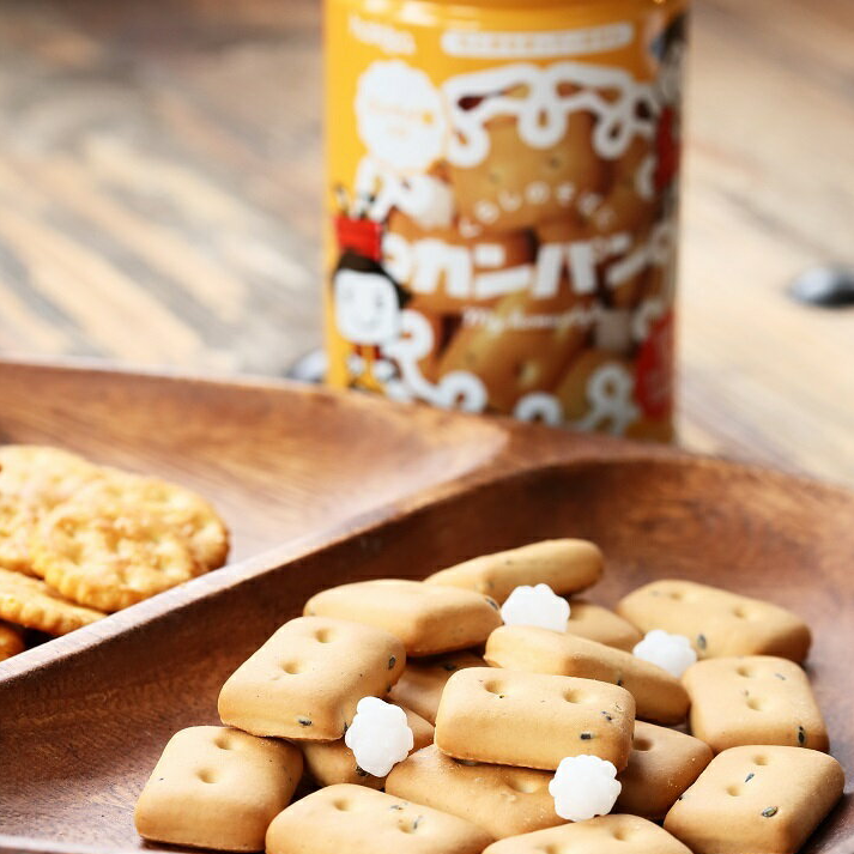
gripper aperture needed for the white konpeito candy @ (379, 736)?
0.013 m
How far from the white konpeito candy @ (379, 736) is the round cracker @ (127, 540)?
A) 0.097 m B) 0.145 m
A
